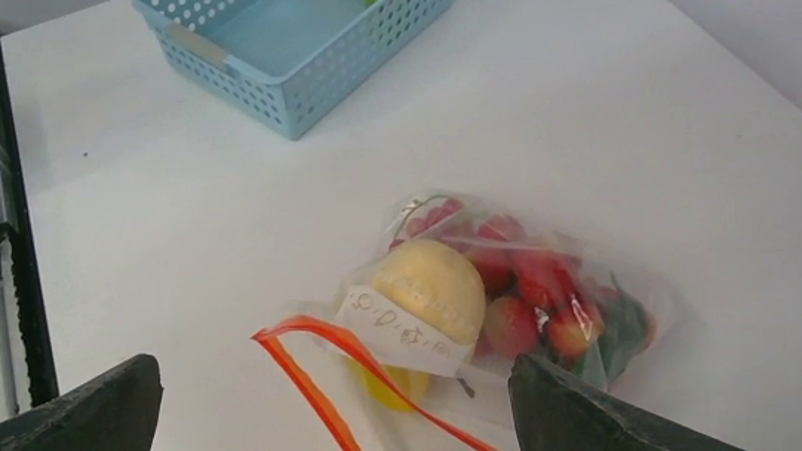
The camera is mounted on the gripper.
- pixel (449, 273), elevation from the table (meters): 0.108
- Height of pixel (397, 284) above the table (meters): 0.113
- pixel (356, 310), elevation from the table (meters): 0.116
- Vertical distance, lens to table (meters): 0.413
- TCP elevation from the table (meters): 0.275
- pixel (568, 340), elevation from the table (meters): 0.079
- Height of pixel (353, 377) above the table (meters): 0.000
